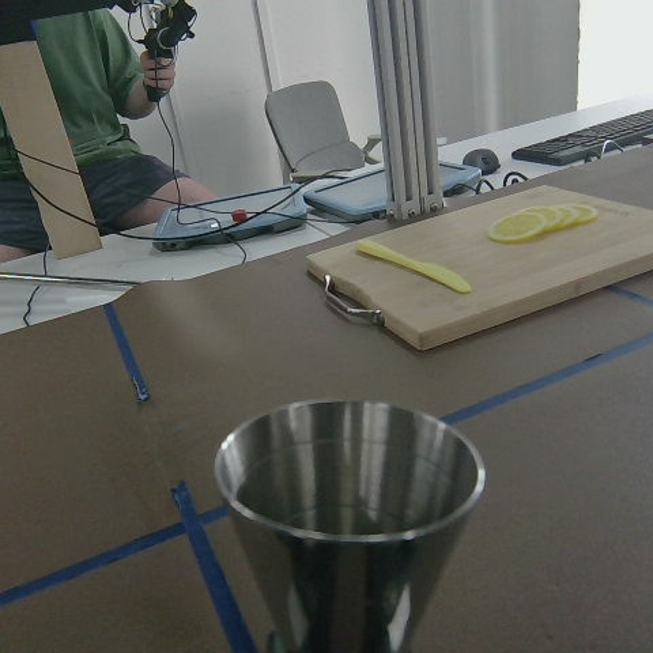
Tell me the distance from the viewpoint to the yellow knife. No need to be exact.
58 centimetres
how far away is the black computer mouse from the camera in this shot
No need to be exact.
131 centimetres
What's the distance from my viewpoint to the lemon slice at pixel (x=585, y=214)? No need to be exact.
66 centimetres
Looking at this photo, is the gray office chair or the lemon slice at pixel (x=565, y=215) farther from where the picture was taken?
the gray office chair
